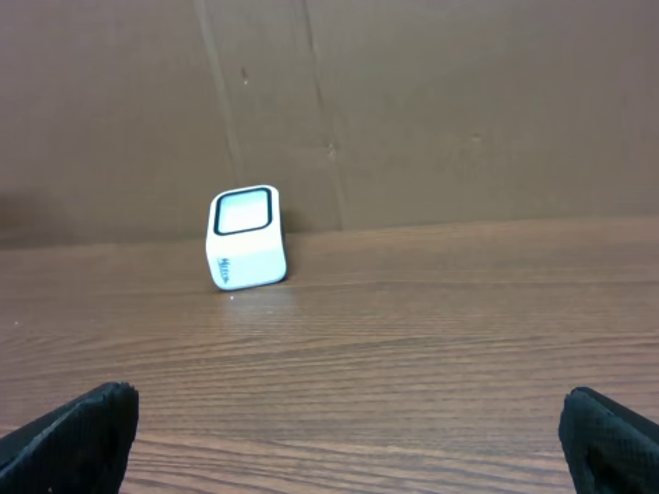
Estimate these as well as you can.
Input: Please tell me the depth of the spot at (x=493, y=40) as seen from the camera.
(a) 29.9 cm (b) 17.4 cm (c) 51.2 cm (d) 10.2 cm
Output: c
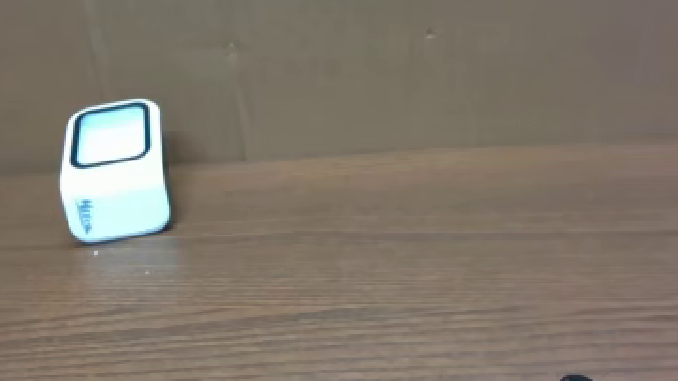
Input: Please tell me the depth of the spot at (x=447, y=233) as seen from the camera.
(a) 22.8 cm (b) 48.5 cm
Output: b
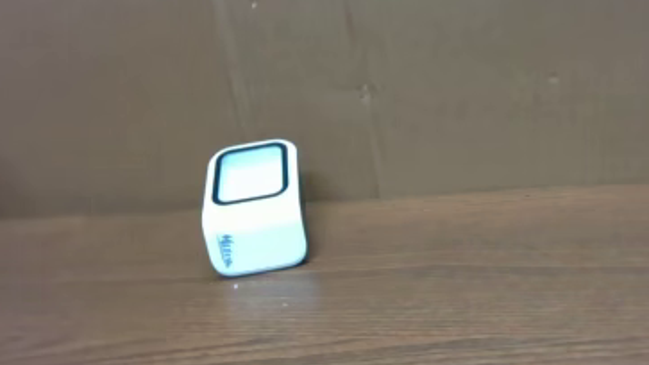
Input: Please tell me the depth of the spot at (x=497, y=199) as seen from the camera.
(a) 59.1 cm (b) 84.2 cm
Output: a
